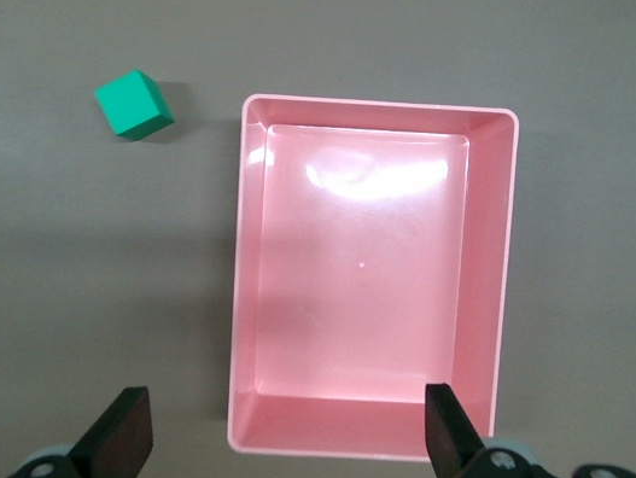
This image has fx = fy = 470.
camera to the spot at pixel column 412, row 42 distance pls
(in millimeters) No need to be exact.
488 mm
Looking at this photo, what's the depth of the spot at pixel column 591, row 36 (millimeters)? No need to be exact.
487 mm
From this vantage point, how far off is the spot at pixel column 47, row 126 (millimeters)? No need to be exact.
496 mm
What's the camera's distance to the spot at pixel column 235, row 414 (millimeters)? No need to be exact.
445 mm
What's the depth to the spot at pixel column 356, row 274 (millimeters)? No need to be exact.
513 mm
